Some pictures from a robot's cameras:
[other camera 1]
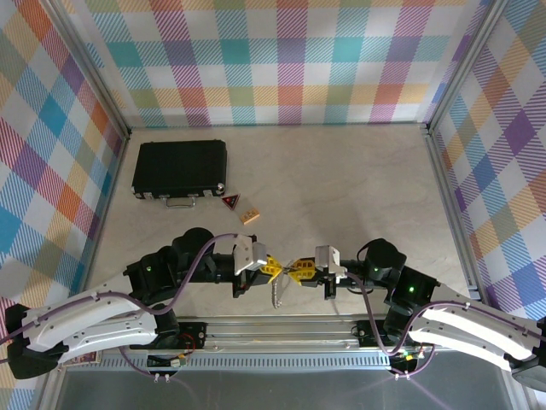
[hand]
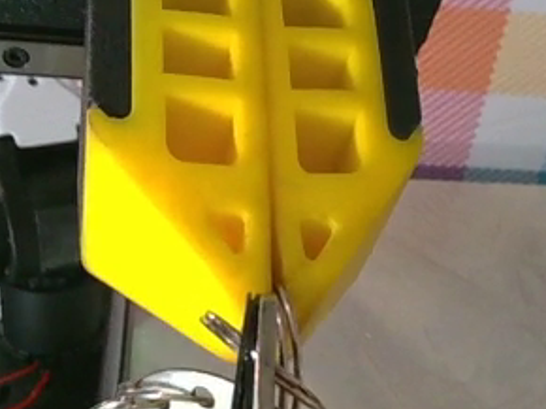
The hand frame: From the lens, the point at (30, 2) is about 143 mm away.
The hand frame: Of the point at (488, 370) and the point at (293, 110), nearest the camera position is the point at (293, 110).
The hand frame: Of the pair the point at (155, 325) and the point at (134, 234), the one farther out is the point at (155, 325).
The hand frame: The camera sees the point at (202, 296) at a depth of 102 mm.
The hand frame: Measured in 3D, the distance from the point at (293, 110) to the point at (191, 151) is 16 mm.
